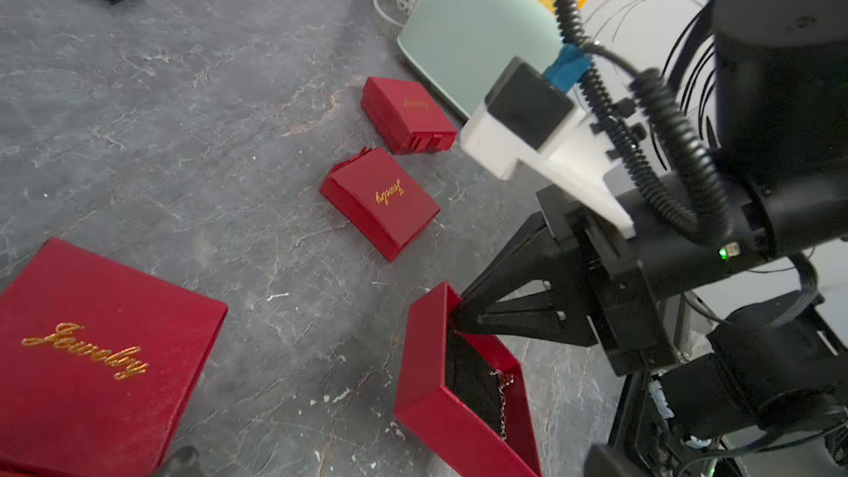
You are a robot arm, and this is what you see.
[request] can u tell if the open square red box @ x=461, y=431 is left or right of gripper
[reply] Right
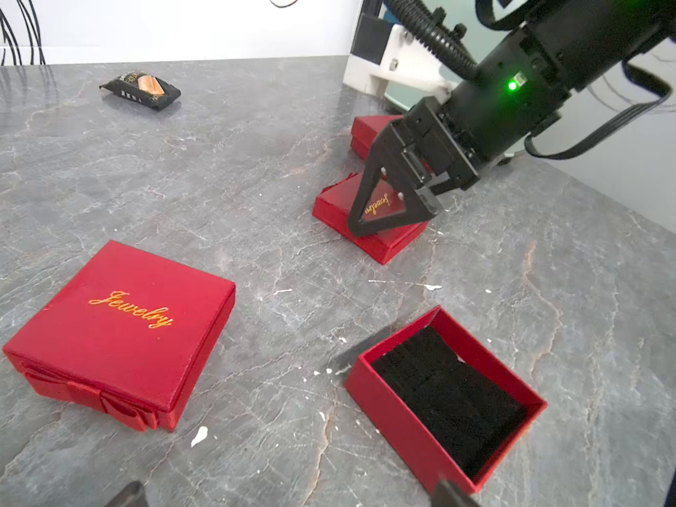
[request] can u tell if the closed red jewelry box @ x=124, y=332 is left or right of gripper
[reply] Left
